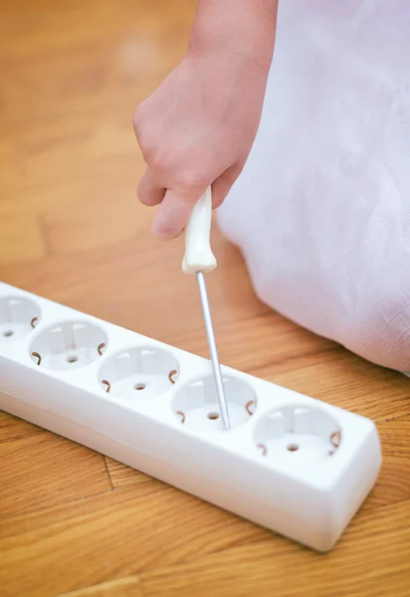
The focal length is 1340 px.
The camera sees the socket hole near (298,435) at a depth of 0.605 meters.
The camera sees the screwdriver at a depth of 0.619 meters.
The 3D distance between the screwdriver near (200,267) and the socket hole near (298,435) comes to 0.089 meters.
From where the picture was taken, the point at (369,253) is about 0.656 meters away.
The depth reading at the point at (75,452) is 0.637 meters.
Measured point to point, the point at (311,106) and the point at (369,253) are 0.105 meters apart.
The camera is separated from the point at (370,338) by 0.654 meters.
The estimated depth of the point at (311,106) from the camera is 0.719 meters.
